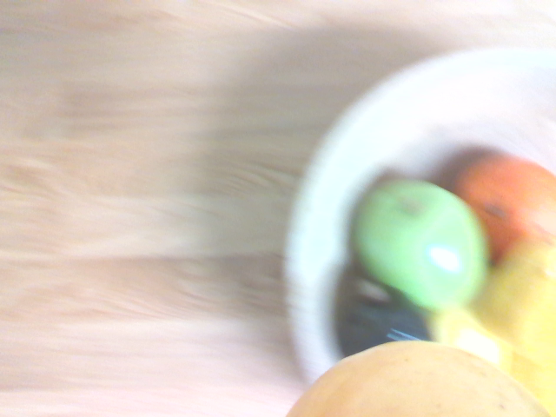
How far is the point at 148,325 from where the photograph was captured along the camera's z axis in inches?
16.47

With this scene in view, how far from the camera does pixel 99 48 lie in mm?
462

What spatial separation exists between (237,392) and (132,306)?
107 millimetres

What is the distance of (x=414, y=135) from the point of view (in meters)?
0.41

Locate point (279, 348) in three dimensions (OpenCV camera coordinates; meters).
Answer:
(0.000, 0.115, 0.418)

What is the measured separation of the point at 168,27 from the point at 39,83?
12.1cm

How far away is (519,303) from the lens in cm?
33.3

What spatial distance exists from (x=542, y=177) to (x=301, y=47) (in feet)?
0.74

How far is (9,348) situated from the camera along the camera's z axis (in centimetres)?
41.2

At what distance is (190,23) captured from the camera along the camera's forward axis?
469 mm

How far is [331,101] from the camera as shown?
45.7 cm

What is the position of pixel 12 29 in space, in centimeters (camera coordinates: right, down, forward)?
(-23.2, -15.2, 46.3)

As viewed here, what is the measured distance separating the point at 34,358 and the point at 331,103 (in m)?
0.32

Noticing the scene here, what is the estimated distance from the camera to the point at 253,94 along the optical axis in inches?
18.00

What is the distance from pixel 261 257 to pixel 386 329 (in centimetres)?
13.8

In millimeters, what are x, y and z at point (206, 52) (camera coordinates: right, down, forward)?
(-64, -132, 464)

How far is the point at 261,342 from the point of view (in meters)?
0.42

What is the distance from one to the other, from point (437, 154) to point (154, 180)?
0.23 m
